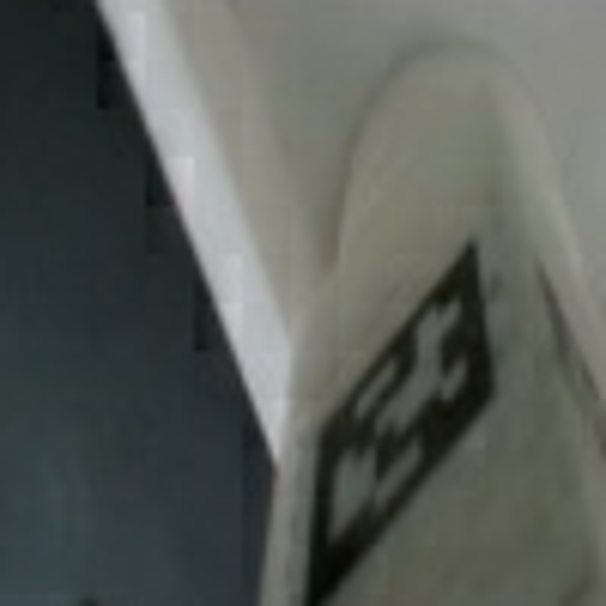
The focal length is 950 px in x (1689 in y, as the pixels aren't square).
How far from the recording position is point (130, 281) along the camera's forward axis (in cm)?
15.4

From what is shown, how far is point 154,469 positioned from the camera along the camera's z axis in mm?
161

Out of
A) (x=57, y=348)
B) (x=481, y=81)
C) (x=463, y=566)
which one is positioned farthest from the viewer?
(x=57, y=348)

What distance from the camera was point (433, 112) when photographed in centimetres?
13.1

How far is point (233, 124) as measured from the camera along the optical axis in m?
0.128

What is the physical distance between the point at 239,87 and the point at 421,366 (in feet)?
0.184

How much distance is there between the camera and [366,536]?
0.264 ft

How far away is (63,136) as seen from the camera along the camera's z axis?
0.150 meters

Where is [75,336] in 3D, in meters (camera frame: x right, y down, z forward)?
(-0.035, 0.003, 0.157)

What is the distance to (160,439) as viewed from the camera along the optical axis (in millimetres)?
160

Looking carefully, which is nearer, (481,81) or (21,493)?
(481,81)

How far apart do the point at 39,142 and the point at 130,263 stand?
0.016m

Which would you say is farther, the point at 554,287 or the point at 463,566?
the point at 554,287

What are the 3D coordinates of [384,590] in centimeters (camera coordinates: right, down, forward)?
(0.6, 1.2, 7.4)

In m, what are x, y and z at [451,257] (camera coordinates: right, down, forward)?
(0.015, -0.003, 0.099)

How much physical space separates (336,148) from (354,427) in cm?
5.2

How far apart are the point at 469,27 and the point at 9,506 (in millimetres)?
86

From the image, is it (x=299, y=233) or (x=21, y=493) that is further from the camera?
(x=21, y=493)

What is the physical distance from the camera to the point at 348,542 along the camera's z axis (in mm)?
82

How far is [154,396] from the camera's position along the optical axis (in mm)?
158

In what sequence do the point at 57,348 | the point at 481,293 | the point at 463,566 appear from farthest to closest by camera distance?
1. the point at 57,348
2. the point at 481,293
3. the point at 463,566

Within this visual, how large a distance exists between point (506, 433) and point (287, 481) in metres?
0.031
